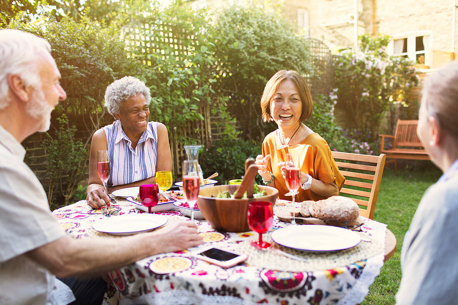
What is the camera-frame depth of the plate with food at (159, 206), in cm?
192.4
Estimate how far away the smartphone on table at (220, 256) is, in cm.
119.5
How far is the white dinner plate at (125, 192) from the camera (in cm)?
225.6
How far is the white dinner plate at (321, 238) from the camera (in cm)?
134.4
